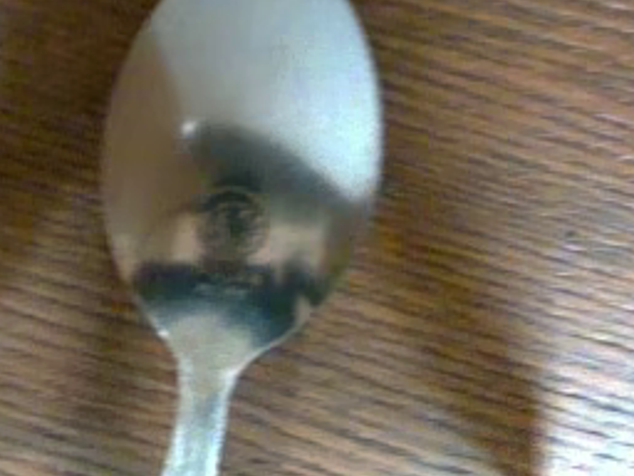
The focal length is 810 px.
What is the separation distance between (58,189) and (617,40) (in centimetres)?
6.3

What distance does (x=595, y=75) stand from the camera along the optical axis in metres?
0.092

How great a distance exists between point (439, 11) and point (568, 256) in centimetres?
3.2

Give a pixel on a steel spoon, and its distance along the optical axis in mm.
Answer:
(241, 132), 78 mm

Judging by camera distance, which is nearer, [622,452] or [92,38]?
[92,38]

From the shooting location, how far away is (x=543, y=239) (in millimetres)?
97

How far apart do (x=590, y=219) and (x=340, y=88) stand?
0.115 feet

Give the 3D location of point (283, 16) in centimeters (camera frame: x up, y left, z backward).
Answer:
(2.2, 0.4, -8.1)

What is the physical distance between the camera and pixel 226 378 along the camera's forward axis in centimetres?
8.1

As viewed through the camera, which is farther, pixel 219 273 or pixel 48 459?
pixel 48 459

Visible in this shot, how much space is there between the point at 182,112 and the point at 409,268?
0.112 ft

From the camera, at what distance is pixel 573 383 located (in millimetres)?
104

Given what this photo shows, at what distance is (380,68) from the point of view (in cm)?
8.9

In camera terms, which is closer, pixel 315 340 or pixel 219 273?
pixel 219 273

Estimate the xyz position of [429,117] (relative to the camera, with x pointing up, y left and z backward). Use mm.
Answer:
(13, -12, -92)

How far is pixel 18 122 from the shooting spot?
0.087 m

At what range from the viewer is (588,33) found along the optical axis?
0.091 metres

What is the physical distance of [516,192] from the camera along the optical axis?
0.312ft
